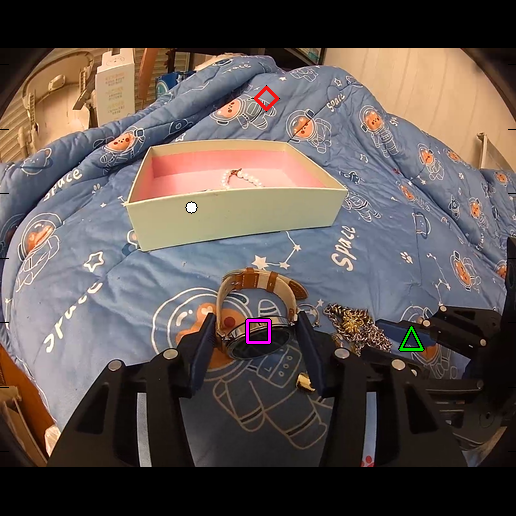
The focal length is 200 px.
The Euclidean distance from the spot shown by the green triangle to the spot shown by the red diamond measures 40.3 centimeters.
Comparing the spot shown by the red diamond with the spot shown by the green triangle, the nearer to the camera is the spot shown by the green triangle.
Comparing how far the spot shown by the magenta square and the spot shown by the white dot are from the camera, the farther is the spot shown by the white dot.
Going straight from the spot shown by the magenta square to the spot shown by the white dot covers 9.9 centimeters.
